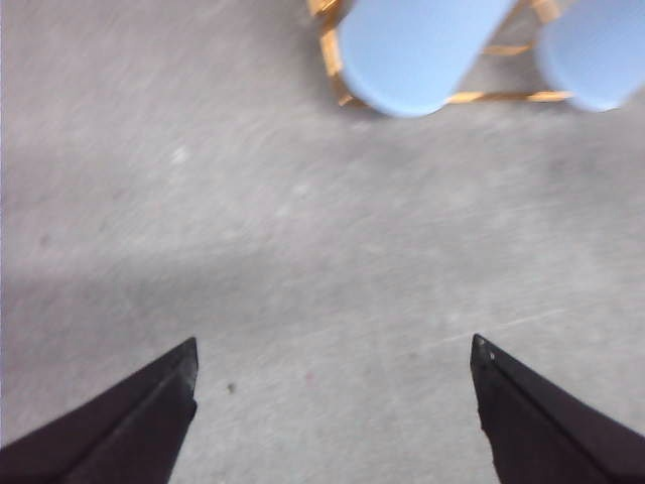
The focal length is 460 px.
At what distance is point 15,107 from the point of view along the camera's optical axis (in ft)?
0.844

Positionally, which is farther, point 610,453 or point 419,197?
point 419,197

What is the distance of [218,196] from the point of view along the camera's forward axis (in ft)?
0.917

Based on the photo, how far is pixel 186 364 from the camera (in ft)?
0.364

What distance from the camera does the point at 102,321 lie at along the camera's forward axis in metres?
0.239

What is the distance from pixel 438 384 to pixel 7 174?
27.5 centimetres

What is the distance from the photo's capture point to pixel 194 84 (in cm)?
29.7

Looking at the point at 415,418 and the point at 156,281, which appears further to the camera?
the point at 415,418

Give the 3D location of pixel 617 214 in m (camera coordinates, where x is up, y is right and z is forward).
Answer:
(0.023, 0.235, 0.385)

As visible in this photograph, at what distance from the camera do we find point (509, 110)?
15.00 inches

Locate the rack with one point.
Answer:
[332, 61]

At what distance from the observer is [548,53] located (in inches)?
14.34

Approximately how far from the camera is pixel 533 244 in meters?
0.348

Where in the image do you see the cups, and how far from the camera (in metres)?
(418, 51), 0.247 metres

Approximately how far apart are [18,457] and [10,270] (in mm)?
198

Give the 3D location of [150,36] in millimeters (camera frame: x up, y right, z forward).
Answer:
(132, -119, 297)

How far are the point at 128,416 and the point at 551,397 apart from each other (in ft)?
0.272

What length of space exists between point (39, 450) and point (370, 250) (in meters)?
0.240

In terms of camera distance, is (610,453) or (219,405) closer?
(610,453)
